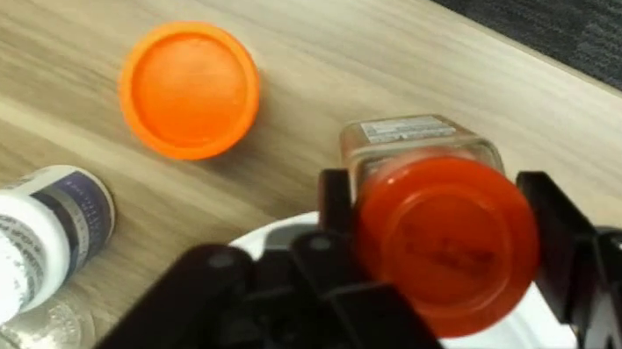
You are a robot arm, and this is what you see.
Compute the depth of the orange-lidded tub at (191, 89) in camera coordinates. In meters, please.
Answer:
Roughly 0.239 m from the viewpoint.
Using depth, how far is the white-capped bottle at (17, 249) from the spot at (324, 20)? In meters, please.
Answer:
Just about 0.153 m.
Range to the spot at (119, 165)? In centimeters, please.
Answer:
Estimated at 29.8 cm.
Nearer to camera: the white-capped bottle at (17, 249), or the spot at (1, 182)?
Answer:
Pretty sure it's the white-capped bottle at (17, 249).
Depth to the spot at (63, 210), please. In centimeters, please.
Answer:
It's about 25.4 cm away.
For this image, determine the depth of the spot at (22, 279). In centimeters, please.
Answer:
The spot at (22, 279) sits about 22.3 cm away.
